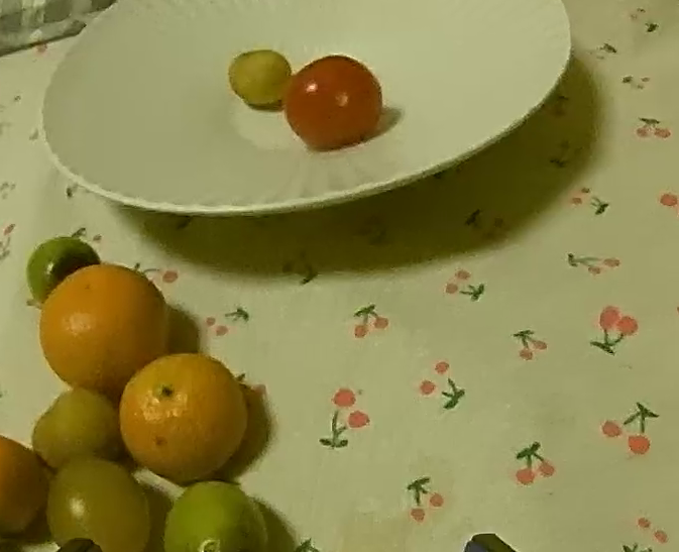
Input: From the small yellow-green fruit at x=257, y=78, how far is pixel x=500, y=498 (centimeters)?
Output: 19.3 cm
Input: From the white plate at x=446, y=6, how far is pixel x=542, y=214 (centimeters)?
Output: 11.7 cm
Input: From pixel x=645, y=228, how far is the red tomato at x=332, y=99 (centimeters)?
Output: 11.9 cm
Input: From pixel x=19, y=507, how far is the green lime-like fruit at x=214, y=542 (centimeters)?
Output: 5.9 cm
